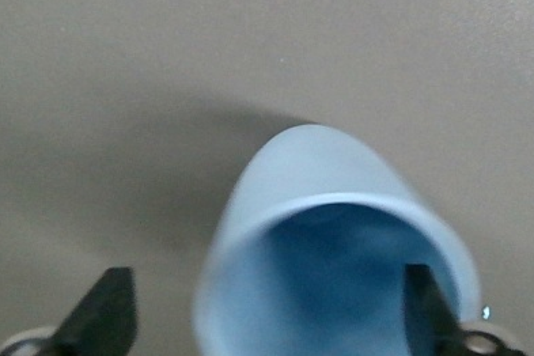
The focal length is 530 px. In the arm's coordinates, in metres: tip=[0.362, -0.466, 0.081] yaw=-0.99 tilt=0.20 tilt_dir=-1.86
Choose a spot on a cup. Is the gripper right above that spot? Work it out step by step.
Cup: pixel (328, 279)
Spot straight below the gripper: (262, 243)
Gap right in the image ≈ 0.024 m
Gap up in the image ≈ -0.016 m
Image right, in the arm's axes = (cos(yaw), sin(yaw)) = (cos(-0.99), sin(-0.99)) = (0.549, -0.836)
Image up, in the arm's axes = (-sin(yaw), cos(yaw)) = (0.836, 0.549)
Move = gap right × image right + gap up × image up = 0.024 × (0.549, -0.836) + (-0.016) × (0.836, 0.549) = (0.000, -0.029) m
Target = tip + move = (0.362, -0.466) + (0.000, -0.029) = (0.362, -0.495) m
Distance to move = √(0.000² + (-0.029)²) = 0.029 m
Lined up (within 0.02 m)? 0.029 ≥ 0.02, so no
